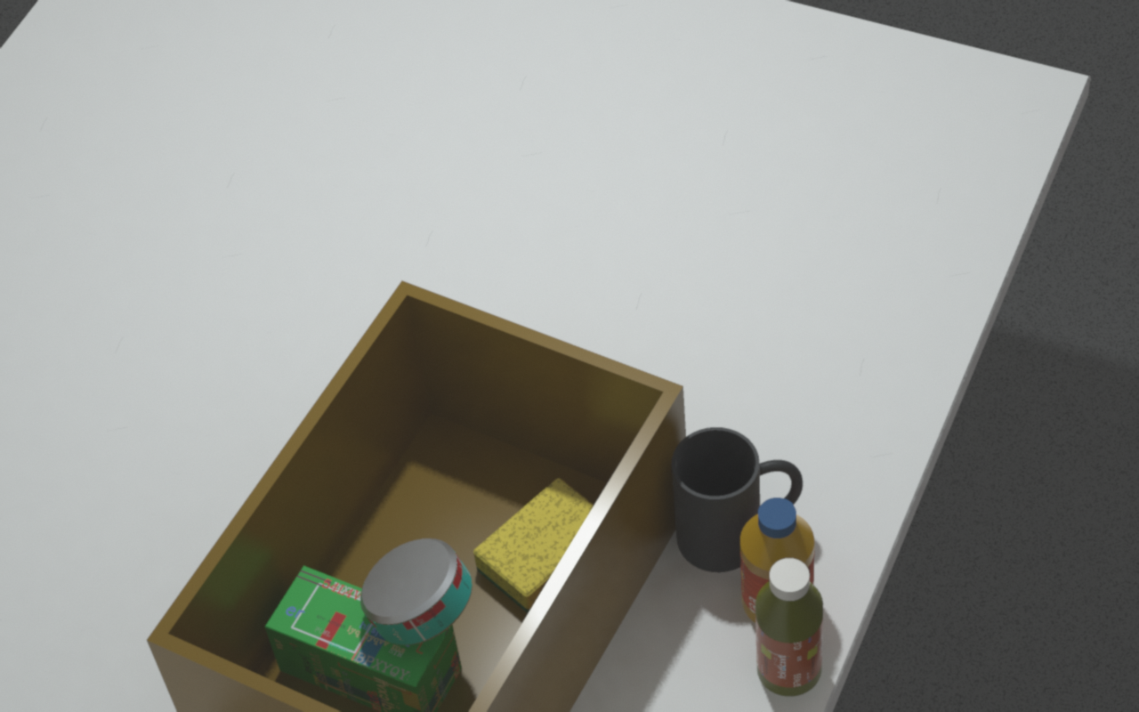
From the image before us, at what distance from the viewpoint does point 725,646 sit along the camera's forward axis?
1.912 meters

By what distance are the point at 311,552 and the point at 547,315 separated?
33.7 cm

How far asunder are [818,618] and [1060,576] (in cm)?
93.1

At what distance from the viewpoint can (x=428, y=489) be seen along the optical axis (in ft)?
6.639

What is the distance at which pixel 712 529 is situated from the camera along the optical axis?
190.5cm

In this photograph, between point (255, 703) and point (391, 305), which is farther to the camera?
point (391, 305)

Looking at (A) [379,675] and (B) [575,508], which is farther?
(B) [575,508]

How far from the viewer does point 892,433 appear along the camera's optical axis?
2.027 metres

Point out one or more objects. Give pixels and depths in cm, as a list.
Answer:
- bottle (789, 630): 180.1 cm
- can (416, 592): 181.3 cm

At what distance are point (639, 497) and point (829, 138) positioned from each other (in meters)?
0.533

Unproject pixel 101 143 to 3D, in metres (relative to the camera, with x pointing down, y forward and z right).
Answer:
(-0.208, 2.305, -0.458)

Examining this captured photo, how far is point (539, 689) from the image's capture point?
1795 mm

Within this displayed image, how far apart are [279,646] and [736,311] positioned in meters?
0.526

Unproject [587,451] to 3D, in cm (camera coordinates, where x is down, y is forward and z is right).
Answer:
(8.1, 199.0, 1.5)

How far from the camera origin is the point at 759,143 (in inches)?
88.26

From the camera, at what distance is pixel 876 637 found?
263.2 centimetres

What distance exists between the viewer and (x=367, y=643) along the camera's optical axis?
1.852m
